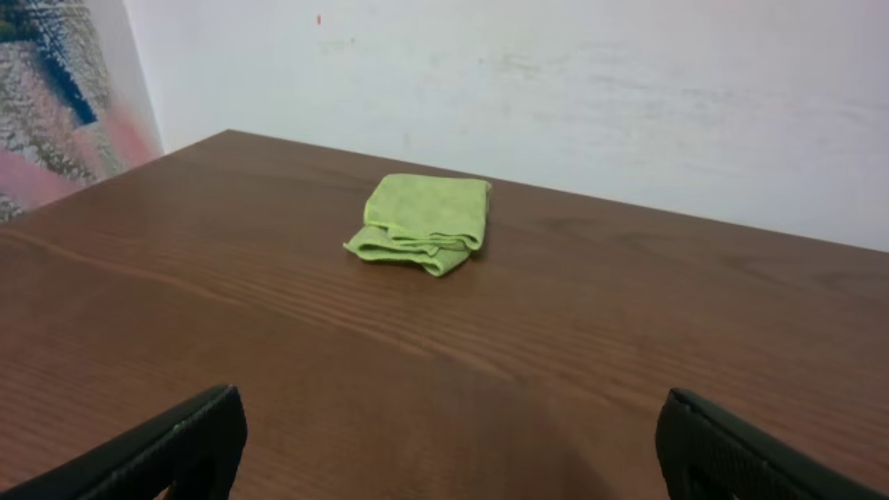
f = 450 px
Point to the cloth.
(424,224)

